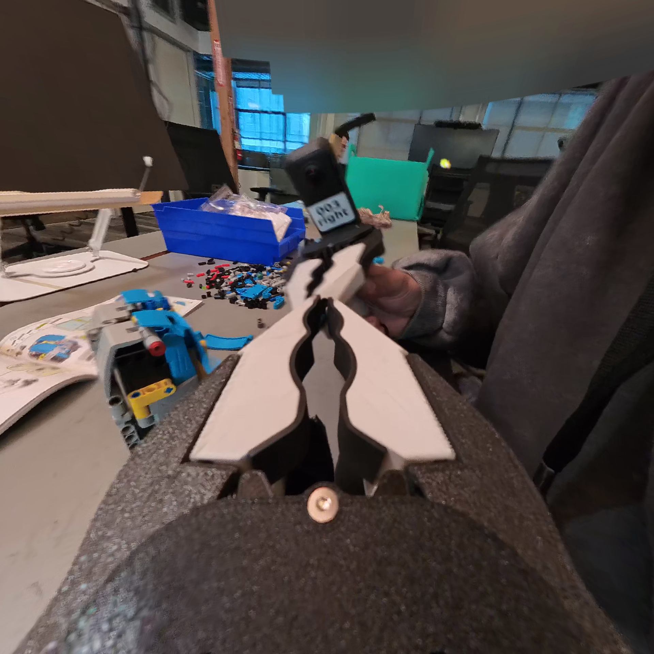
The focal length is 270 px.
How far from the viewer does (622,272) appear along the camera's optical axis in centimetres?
15.5

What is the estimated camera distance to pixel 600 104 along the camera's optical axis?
0.680ft

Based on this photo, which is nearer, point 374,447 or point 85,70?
point 374,447

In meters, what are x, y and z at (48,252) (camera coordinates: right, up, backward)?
(-2.115, 0.565, -2.084)

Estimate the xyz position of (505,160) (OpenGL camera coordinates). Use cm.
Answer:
(81.8, 76.4, -125.7)

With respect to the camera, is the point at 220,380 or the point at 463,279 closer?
the point at 220,380

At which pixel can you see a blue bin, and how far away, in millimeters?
(230, 230), 578 millimeters

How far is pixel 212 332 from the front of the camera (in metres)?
0.366

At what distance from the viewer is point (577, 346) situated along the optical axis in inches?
6.49

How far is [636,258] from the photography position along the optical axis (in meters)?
0.151

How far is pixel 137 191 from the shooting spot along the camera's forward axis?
47.5cm

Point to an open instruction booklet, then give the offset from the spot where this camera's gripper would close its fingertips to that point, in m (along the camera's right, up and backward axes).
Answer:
[35,354], offset (-0.306, -0.043, -0.135)

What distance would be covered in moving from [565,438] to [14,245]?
11.291 ft

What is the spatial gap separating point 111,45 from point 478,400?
0.772 m

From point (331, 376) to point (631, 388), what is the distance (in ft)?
0.738

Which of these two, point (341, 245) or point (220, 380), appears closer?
point (220, 380)

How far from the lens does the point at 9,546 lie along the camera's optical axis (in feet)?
0.516

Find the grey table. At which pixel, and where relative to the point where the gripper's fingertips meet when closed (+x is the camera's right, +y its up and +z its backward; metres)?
(53,495), offset (-0.181, -0.126, -0.029)

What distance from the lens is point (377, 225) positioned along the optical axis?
1.189 meters

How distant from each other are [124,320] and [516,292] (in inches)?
11.71
